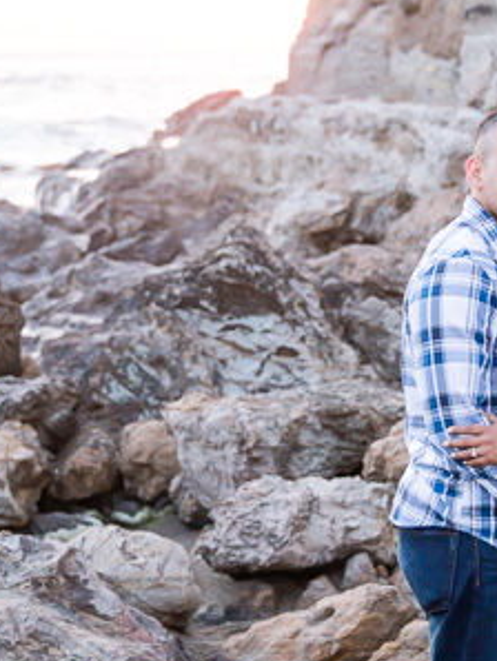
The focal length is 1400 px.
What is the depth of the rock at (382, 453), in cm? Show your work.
Edges: (394, 424), (394, 486)
Physical size ≈ 29.9 cm
Size in pixels = 486 - 424 = 62 px
Depth = focal length · physical size / size in pixels = 1400 · 29.9 / 62 = 675.2 cm
